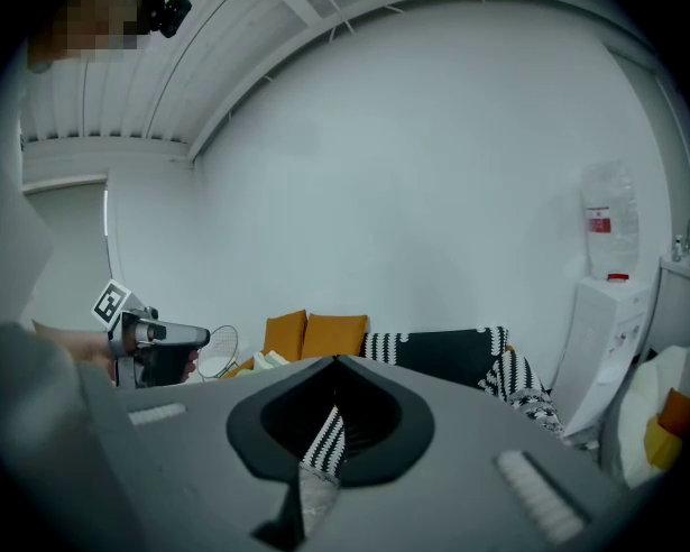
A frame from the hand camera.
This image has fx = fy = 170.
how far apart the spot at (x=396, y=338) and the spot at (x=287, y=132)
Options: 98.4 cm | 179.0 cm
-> 179.0 cm
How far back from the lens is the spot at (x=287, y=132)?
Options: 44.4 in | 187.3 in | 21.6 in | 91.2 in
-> 44.4 in
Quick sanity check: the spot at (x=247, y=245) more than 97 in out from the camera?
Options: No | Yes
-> No
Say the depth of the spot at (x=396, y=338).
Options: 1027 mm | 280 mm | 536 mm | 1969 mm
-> 1027 mm
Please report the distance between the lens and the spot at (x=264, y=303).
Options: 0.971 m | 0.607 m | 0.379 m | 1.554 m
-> 1.554 m
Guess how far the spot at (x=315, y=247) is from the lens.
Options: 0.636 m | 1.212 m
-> 1.212 m
